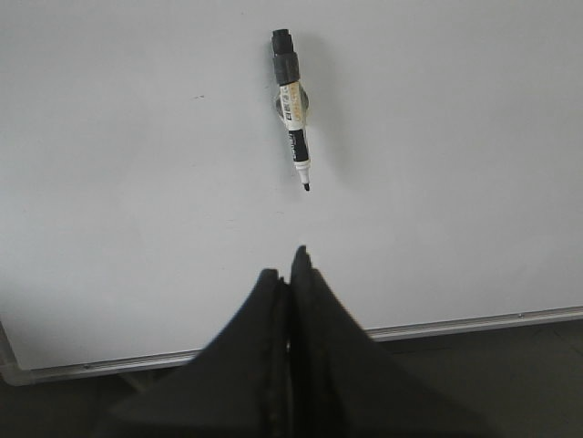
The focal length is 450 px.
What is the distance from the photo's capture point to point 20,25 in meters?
0.349

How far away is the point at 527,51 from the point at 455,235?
18.4 cm

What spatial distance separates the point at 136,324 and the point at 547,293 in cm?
44.8

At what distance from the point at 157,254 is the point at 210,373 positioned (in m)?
0.396

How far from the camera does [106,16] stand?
1.157 feet

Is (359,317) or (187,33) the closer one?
(187,33)

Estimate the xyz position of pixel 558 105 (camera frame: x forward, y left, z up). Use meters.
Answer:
(0.417, -0.245, 0.087)

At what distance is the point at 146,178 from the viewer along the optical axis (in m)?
0.410

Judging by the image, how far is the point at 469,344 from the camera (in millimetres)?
1083

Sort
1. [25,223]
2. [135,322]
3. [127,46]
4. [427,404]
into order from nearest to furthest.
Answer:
[427,404] < [127,46] < [25,223] < [135,322]

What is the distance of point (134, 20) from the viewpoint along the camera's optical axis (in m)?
0.356

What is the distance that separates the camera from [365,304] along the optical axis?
49.2cm

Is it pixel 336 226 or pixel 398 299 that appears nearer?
pixel 336 226

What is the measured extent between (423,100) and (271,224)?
18.3 cm

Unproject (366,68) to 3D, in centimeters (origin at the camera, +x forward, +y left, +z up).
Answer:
(38.9, -6.4, 11.3)

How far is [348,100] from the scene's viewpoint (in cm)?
39.9

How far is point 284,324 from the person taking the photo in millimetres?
92

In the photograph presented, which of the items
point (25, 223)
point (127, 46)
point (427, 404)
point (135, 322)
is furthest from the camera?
point (135, 322)

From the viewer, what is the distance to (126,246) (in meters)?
0.436

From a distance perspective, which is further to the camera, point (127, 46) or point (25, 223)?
point (25, 223)

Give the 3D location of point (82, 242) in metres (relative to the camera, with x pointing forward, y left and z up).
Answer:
(0.429, 0.199, -0.040)

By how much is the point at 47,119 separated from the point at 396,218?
330 millimetres

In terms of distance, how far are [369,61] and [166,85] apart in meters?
0.174
